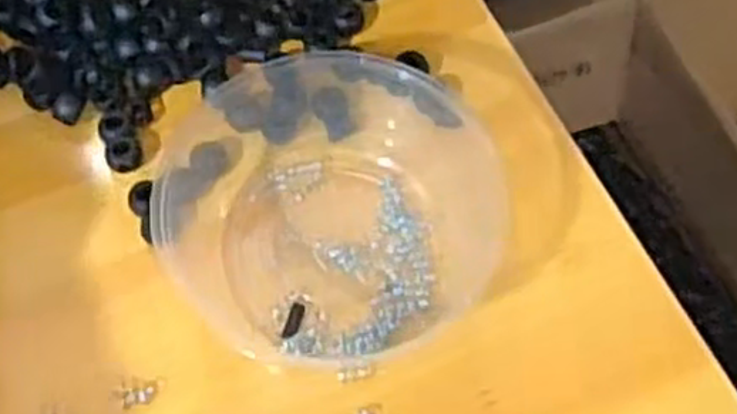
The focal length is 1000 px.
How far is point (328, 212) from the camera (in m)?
0.423
